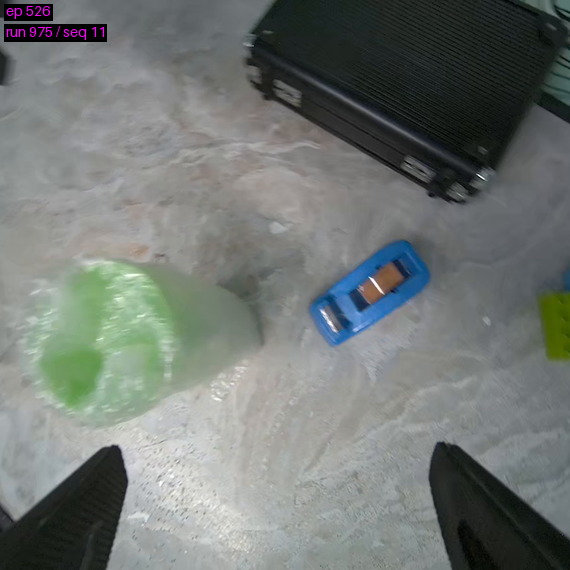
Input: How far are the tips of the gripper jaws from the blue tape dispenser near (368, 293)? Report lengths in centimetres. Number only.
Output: 25.4
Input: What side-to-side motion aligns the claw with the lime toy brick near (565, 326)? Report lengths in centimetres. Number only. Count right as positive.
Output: 30.6
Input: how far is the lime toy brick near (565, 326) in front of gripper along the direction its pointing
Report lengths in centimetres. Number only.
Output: 21.7
